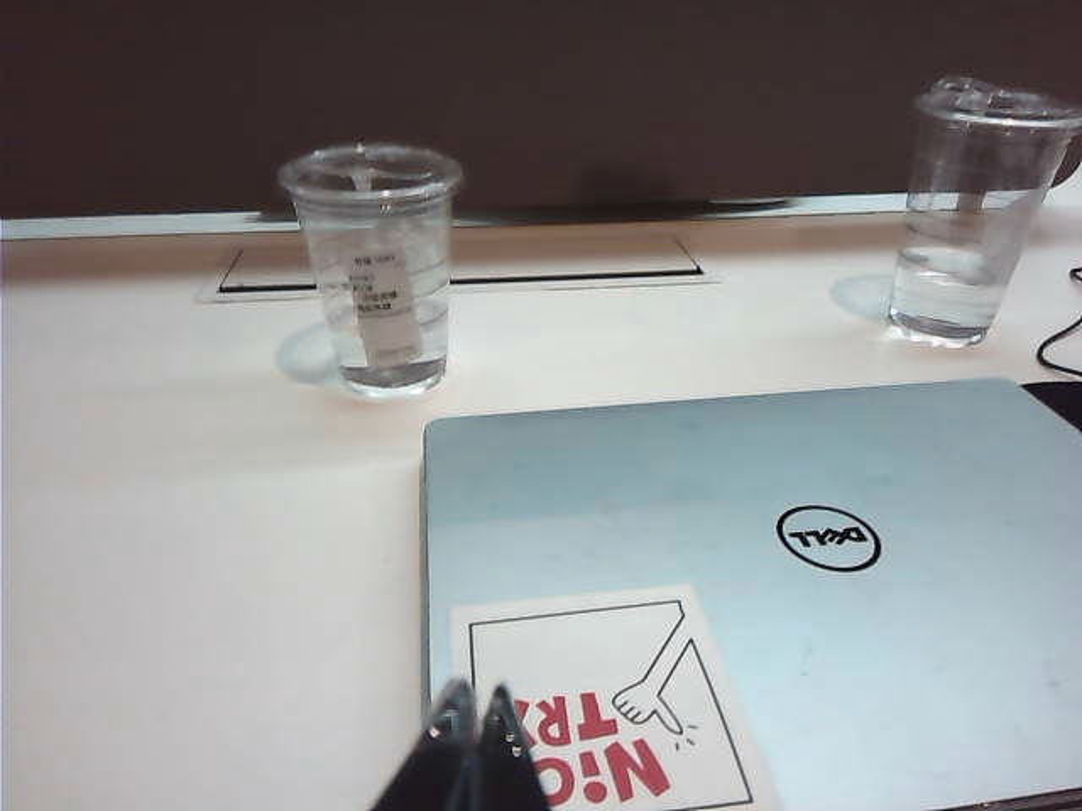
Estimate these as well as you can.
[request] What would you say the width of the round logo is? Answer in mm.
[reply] 40 millimetres.
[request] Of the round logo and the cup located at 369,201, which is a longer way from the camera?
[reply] The cup.
